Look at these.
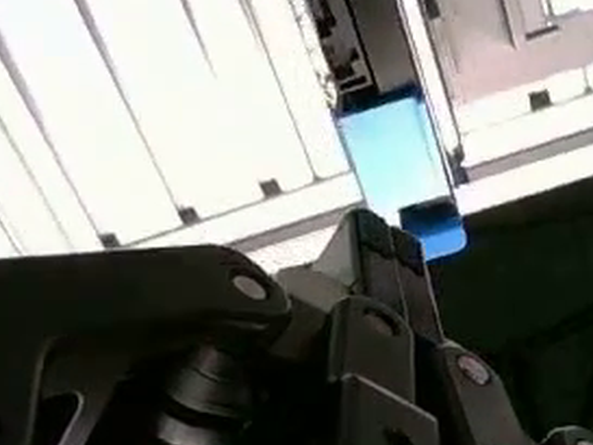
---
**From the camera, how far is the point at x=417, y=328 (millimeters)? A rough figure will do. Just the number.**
132

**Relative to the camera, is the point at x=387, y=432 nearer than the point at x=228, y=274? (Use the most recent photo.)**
yes

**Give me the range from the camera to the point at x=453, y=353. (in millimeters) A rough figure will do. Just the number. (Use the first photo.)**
127

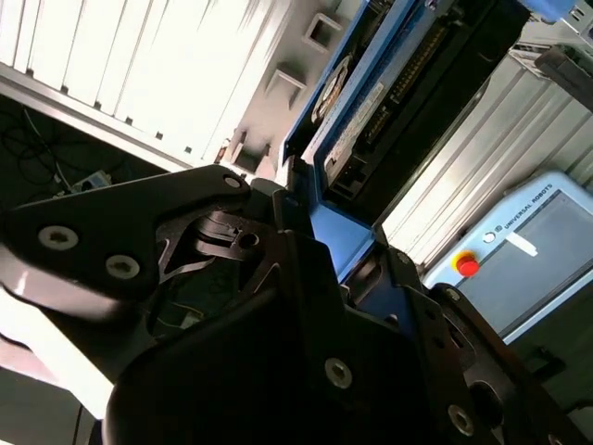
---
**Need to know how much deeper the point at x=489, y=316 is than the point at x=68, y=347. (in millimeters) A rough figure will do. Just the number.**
538

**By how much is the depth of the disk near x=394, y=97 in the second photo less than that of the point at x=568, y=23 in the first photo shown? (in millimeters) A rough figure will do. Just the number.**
213

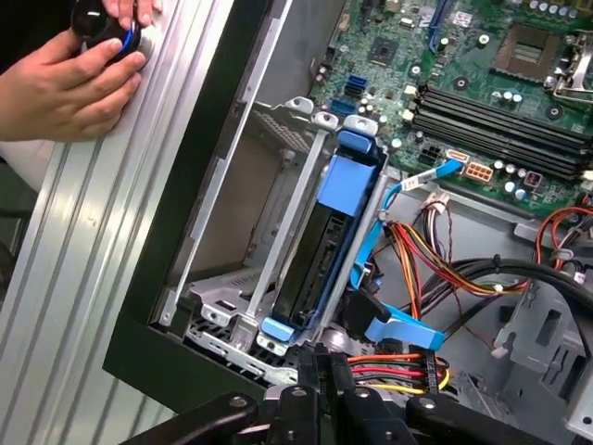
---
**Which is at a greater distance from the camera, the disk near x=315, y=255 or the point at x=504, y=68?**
point at x=504, y=68

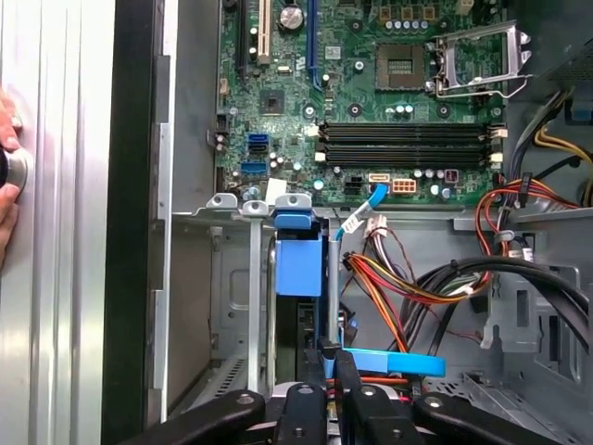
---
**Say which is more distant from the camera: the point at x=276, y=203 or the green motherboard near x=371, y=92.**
green motherboard near x=371, y=92

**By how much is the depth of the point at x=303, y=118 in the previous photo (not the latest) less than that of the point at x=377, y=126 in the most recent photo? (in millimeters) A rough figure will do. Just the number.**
102

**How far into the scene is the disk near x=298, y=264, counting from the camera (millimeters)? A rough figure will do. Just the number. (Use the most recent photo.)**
174

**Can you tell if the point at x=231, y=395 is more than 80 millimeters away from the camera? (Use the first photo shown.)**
yes

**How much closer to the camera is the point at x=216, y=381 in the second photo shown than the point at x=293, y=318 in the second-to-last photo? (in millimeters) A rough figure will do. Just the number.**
136

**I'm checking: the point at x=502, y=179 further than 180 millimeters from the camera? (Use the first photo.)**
yes

